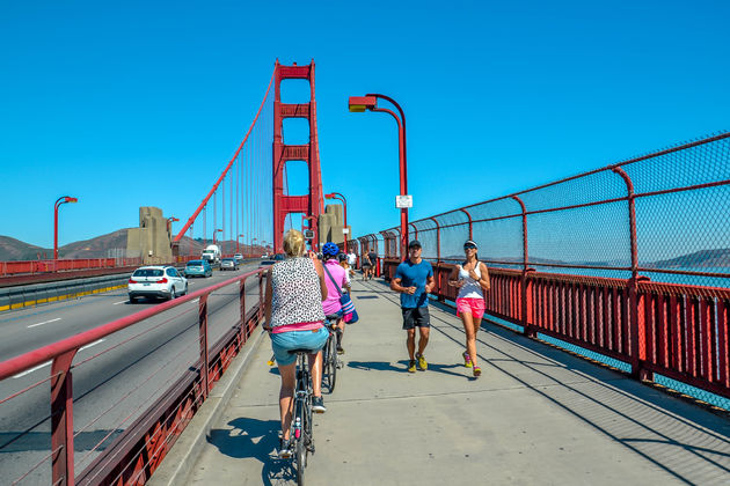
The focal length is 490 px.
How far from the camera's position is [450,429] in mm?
4117

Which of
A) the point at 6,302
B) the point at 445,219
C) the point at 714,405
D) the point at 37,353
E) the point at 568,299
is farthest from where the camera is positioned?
the point at 6,302

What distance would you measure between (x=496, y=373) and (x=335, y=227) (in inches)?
1053

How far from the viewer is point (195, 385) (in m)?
4.54

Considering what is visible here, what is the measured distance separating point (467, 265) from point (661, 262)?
203cm

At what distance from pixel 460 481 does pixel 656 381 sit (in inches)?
131

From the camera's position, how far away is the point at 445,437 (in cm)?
394

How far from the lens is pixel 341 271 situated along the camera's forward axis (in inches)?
223

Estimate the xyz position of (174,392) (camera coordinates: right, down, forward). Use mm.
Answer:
(-1523, 1199, 3928)

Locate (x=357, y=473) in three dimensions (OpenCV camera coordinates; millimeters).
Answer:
(-51, 1570, 3338)

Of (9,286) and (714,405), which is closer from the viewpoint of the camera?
(714,405)

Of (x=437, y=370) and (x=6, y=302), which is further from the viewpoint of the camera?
(x=6, y=302)

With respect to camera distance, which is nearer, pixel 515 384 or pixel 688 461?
pixel 688 461

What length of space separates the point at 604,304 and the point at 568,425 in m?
2.40

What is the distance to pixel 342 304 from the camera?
637cm

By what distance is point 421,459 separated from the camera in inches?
139

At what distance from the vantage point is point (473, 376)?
230 inches

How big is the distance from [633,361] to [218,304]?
1378 centimetres

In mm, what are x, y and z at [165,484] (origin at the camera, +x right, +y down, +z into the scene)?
(-1191, 1440, 2930)

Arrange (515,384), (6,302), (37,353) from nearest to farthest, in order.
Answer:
(37,353) < (515,384) < (6,302)

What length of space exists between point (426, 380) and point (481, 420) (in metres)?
1.52

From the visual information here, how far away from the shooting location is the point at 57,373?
7.28 ft

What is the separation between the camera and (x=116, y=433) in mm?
4570
